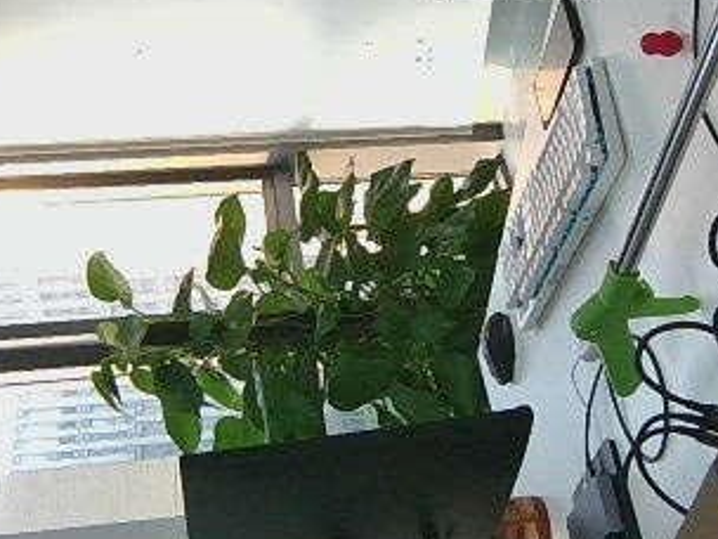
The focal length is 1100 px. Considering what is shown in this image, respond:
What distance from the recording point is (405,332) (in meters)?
3.043

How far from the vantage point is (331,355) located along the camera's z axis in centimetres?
308.8

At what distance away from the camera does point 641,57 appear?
1023mm

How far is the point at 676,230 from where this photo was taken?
3.161 ft

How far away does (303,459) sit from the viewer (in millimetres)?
970

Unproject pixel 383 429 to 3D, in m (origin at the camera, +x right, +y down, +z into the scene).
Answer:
(0.022, 0.138, 0.960)

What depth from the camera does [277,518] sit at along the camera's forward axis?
1041 mm

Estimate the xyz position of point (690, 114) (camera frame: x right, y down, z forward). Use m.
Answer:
(0.237, -0.111, 0.770)

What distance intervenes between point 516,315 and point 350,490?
0.566m

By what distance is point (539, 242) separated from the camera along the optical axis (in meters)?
1.275

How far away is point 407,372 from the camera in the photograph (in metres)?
3.067

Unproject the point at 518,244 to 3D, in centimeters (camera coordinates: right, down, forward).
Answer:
(20.3, -3.1, 139.0)

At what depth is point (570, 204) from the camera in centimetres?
116.9

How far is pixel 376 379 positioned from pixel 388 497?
1996mm

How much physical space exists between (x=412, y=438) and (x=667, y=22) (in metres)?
0.432

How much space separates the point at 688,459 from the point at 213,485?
41.6 cm

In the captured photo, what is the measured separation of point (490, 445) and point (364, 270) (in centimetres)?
211.2
